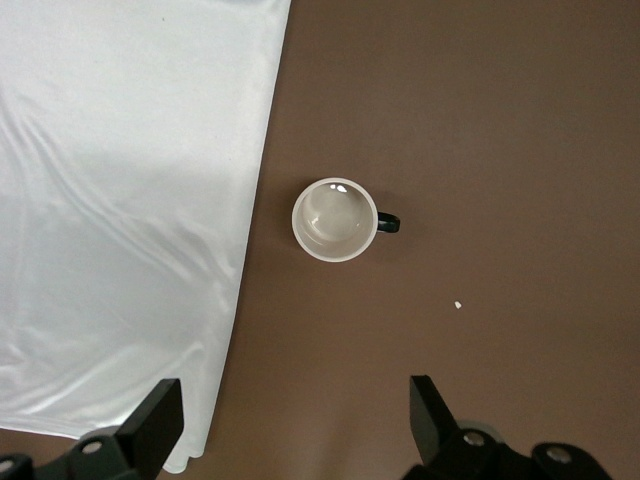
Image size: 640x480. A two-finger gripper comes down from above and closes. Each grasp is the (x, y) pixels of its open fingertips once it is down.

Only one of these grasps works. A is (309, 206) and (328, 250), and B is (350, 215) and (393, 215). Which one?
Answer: B

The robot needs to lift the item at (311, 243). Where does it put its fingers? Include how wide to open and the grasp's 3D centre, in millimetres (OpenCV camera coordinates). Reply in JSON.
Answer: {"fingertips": [[359, 215], [383, 213]], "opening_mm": 29, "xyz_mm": [57, -31, 454]}

